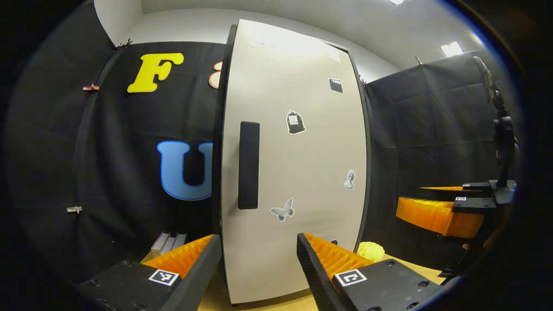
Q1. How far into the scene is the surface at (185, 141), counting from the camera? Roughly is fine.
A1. about 72cm

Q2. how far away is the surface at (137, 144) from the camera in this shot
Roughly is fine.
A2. about 62cm

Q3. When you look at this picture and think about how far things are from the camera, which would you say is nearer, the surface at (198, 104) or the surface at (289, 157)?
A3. the surface at (289, 157)

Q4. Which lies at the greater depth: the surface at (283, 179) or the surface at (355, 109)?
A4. the surface at (355, 109)

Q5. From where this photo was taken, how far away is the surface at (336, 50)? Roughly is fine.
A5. about 43cm

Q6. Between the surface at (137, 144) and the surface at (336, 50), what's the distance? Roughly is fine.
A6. about 93cm

